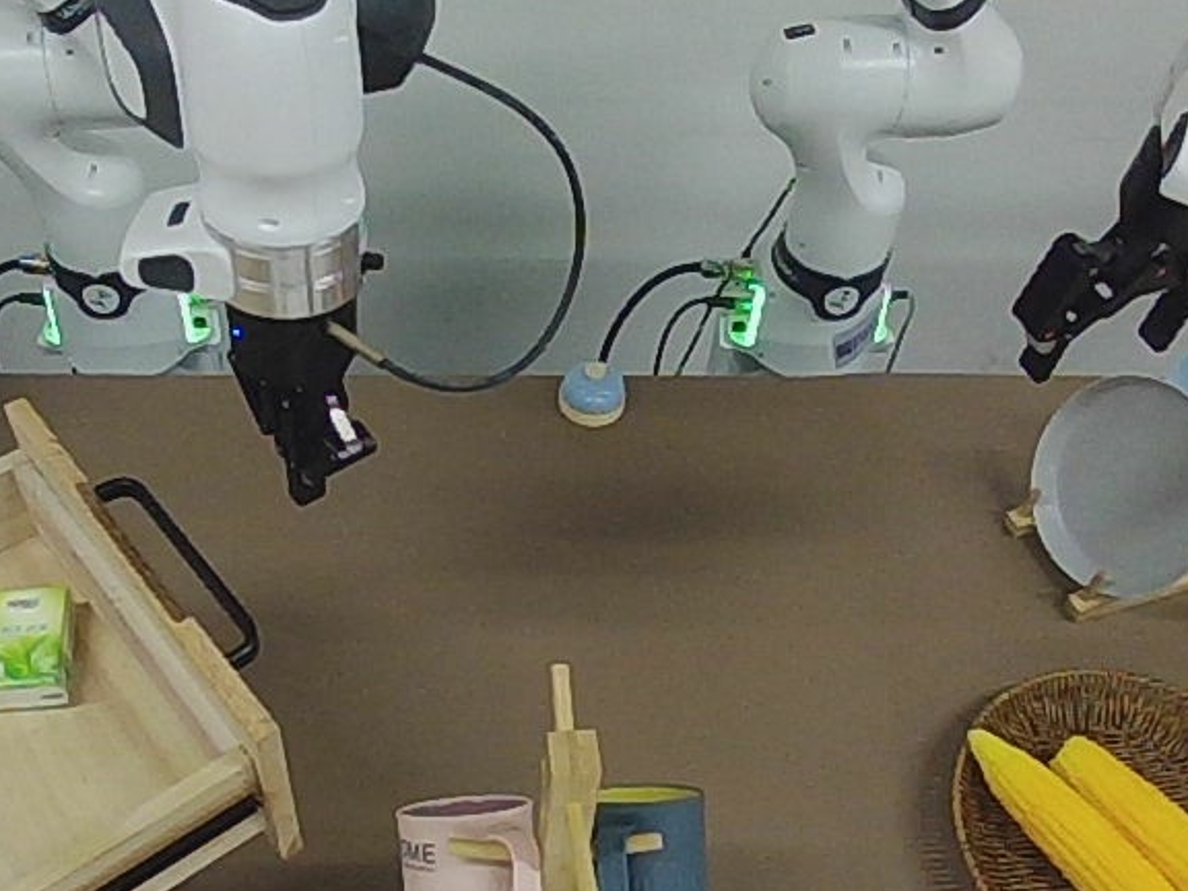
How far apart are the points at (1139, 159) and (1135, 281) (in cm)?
6.9
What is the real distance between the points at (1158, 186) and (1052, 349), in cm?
11.4
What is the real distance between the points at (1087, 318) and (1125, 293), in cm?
2.4
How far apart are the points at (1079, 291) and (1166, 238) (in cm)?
4.9
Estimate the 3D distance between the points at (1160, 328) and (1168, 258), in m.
0.092
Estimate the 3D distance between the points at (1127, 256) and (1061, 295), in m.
0.039
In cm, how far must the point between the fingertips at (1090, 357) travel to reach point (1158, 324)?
4.6
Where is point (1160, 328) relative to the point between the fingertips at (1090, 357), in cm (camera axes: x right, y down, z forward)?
4.3, -1.8, -0.3
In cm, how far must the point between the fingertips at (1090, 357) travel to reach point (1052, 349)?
5.8
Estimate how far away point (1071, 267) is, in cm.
70.4
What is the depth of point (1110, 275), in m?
0.720
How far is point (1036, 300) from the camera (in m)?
0.740
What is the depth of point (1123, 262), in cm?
70.8
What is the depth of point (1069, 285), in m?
0.708
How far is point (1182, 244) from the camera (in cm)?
68.2
